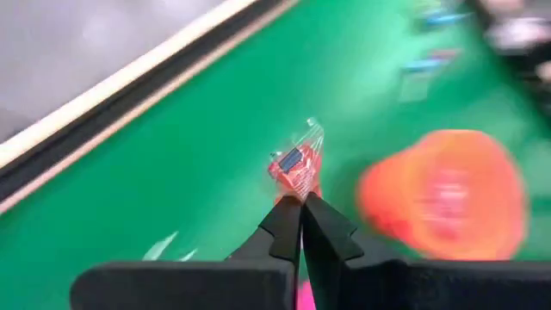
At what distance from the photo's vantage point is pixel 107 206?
0.950 feet

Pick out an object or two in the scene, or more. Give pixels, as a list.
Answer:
- small red-and-clear wrapped candy (297, 164)

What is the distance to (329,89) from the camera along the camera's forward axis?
0.403 m

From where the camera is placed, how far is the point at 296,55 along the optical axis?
0.394m

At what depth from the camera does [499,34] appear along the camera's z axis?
1.749 ft

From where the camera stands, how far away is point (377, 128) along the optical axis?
42.0cm

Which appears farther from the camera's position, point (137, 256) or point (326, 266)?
point (137, 256)

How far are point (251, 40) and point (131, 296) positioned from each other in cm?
38.2

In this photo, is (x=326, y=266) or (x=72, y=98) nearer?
(x=326, y=266)

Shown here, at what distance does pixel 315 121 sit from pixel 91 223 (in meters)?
0.289

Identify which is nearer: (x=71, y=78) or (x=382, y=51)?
(x=71, y=78)

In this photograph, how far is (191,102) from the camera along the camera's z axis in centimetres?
33.6

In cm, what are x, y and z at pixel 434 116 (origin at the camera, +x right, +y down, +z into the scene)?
(26.2, -6.8, 46.2)

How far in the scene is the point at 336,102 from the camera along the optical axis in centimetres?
40.3

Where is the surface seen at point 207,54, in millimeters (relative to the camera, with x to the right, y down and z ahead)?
(-87, -129, 350)

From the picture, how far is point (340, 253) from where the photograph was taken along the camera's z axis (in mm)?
61

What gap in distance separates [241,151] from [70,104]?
187 millimetres

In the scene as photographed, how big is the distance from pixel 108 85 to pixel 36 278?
7.91 inches
